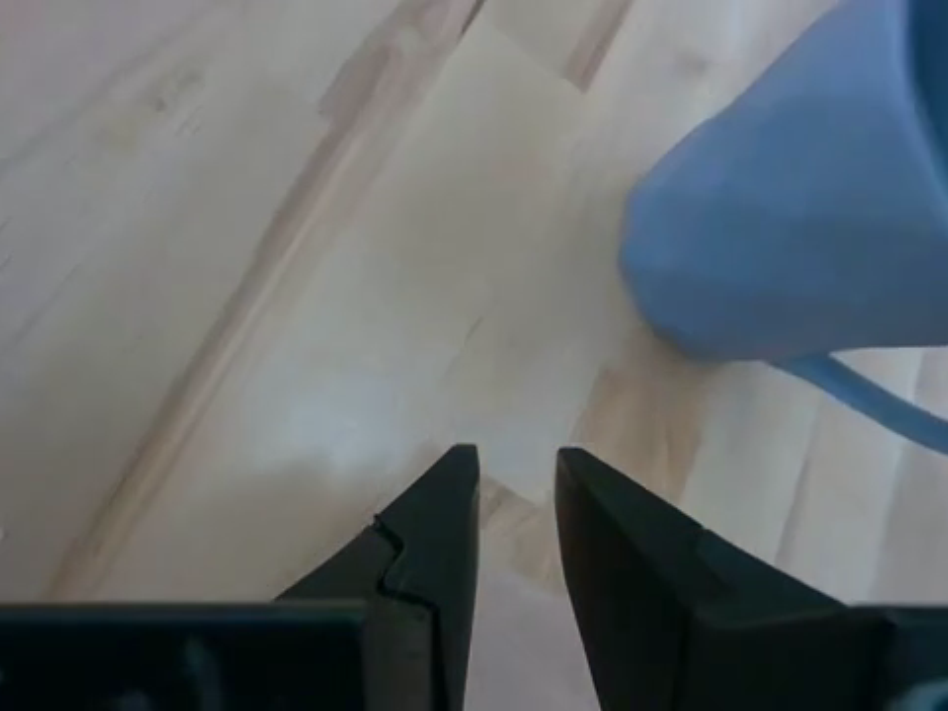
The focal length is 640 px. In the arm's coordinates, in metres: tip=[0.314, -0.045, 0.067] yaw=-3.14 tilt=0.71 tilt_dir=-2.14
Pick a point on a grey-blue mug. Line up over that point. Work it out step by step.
Grey-blue mug: at (858, 218)
Spot straight below the gripper: (396, 488)
Offset right in the picture ≈ 0.066 m
Offset up in the picture ≈ 0.051 m
Picture right, in the arm's axes = (cos(yaw), sin(yaw)) = (cos(-3.14), sin(-3.14)) = (-1.000, -0.002)
Picture up, in the arm's axes = (-sin(yaw), cos(yaw)) = (0.002, -1.000)
Move = offset right × picture right + offset up × picture up = 0.066 × (-1.000, -0.002) + 0.051 × (0.002, -1.000) = (-0.066, -0.051) m
Target = tip + move = (0.314, -0.045) + (-0.066, -0.051) = (0.248, -0.096) m
Length of the move = √((-0.066)² + (-0.051)²) = 0.083 m
Lined up before moving (within 0.02 m)? 0.083 ≥ 0.02, so no
